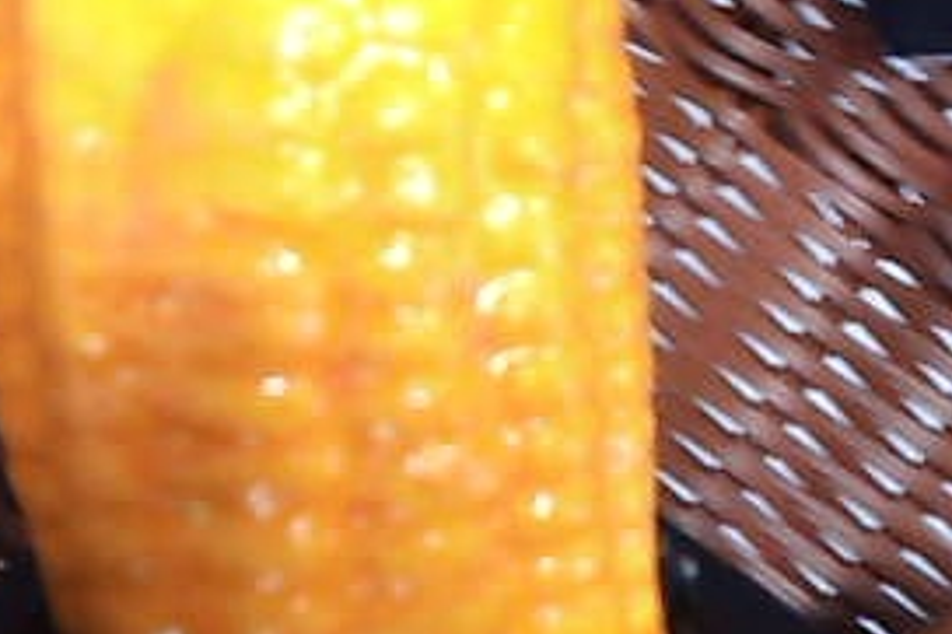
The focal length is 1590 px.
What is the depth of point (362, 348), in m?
0.09
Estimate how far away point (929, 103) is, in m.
0.19
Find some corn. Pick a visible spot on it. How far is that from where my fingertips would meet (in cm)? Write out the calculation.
Where the fingertips would meet: pixel (365, 572), depth ≈ 13.3 cm
Corn: pixel (306, 204), depth ≈ 9.2 cm
Forward = object depth - fingertip depth = 9.2 - 13.3 = -4.1 cm
Right of the fingertips ≈ -0.3 cm
Down from the fingertips ≈ -3.0 cm
Total distance = sqrt(forward^2 + right^2 + down^2) = sqrt((-4.1)^2 + (-0.3)^2 + (-3.0)^2) = 5.1 cm
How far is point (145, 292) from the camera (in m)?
0.09
